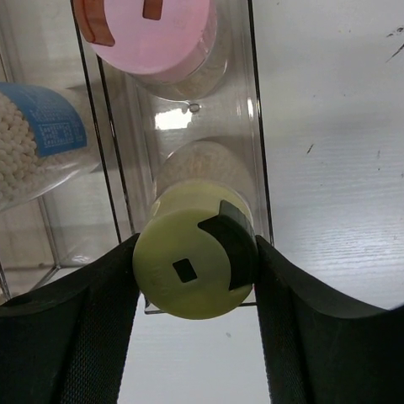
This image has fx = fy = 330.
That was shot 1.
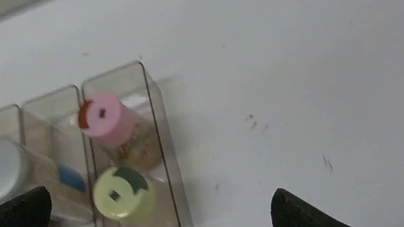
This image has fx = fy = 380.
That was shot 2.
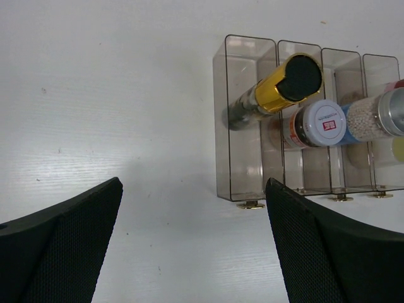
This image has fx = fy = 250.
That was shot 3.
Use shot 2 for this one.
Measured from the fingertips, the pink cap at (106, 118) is 22.4 cm away.
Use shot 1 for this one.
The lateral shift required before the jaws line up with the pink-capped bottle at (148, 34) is 1.5 cm to the left.
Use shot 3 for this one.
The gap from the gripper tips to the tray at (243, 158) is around 25.3 cm.
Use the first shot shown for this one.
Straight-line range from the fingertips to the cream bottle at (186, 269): 3.3 cm.
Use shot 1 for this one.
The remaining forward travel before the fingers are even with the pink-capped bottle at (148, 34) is 3.3 cm.
